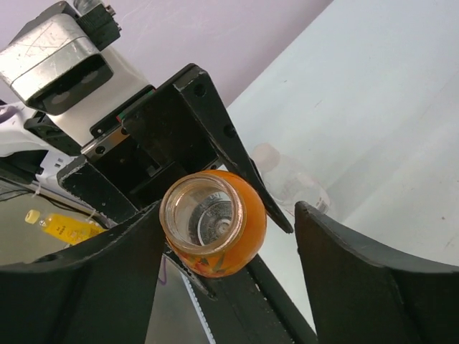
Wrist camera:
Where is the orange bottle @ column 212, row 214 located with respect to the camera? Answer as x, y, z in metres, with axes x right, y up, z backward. (-0.010, -0.019, -0.134)
